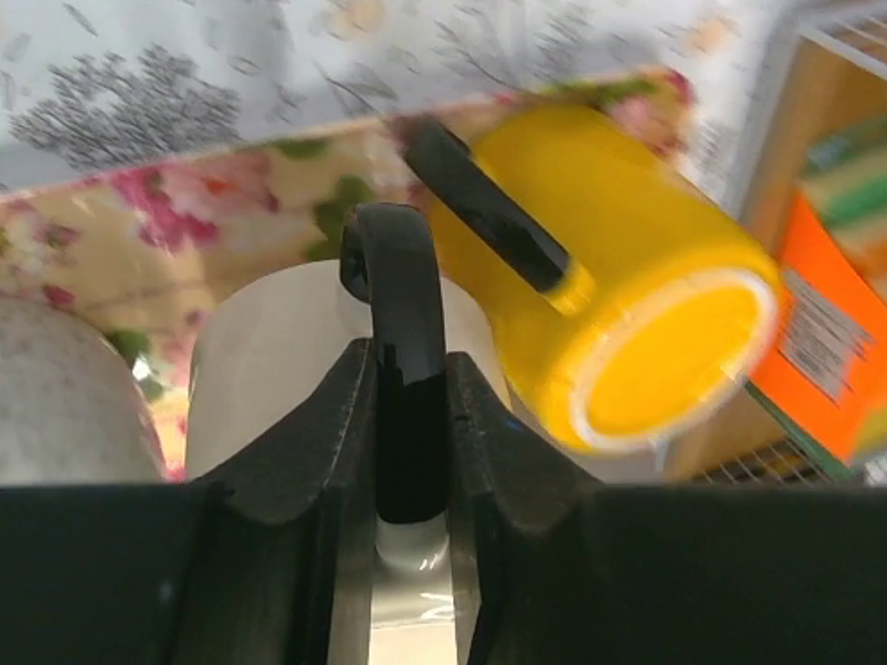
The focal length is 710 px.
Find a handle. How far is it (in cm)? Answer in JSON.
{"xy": [387, 264], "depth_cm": 13.1}
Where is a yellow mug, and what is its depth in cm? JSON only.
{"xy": [626, 296], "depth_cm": 17.9}
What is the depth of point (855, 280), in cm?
28.1
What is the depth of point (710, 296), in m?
0.190
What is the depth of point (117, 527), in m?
0.032
